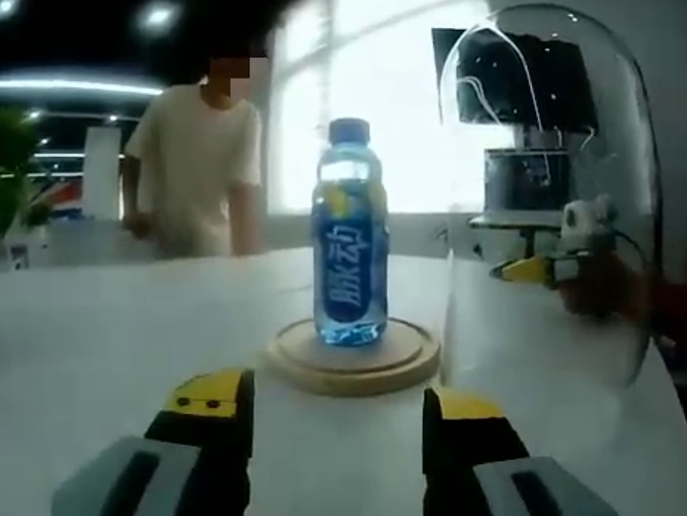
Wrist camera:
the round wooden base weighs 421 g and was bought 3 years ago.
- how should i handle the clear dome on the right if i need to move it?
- gently, with both hands, avoiding knocks
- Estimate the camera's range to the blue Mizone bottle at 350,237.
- 26.7 cm.
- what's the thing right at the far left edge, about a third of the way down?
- green leafy plant
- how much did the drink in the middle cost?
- i can't tell the price from the photo.
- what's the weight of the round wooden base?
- the round wooden base weighs 421 g.
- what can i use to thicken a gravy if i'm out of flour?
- a cornstarch and water slurry
